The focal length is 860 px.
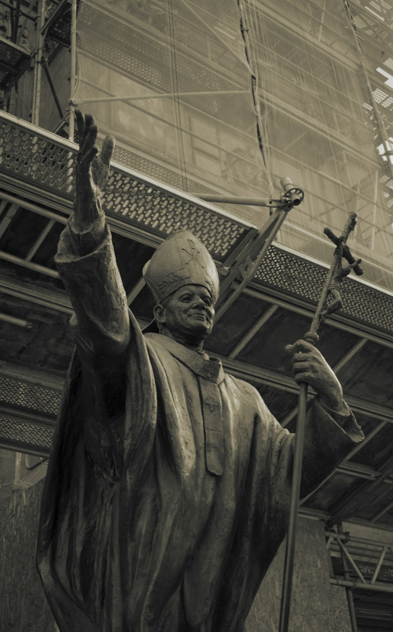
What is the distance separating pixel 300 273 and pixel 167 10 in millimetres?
3825

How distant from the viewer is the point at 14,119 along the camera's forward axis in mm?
6625

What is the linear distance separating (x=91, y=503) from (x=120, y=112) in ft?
20.8

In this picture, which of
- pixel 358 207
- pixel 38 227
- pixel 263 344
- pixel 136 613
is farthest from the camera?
pixel 358 207

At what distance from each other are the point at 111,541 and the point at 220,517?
0.42m

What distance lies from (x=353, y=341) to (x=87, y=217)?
19.8 feet

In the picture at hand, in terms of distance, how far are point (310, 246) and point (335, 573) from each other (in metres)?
3.67

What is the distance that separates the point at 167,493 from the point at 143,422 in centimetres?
27

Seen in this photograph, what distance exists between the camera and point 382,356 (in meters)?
9.00

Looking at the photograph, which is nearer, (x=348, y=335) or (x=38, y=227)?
(x=38, y=227)

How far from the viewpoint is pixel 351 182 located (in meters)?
11.0

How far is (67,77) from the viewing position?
34.9 feet

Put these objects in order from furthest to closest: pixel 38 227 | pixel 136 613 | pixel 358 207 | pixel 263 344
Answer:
pixel 358 207 → pixel 263 344 → pixel 38 227 → pixel 136 613

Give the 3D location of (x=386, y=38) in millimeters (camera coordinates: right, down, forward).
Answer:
(3018, -4413, 13633)

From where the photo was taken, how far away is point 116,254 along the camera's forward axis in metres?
7.46

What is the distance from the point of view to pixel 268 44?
10539mm

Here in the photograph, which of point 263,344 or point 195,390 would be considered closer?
point 195,390

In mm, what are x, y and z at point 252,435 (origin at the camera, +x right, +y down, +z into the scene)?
(231, 497, 3557)

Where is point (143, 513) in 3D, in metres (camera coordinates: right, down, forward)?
(-0.19, 0.72, 3.14)

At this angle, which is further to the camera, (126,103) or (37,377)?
(126,103)

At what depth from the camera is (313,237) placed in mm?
9344

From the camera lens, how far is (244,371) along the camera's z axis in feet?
27.4

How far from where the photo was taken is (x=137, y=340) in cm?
329
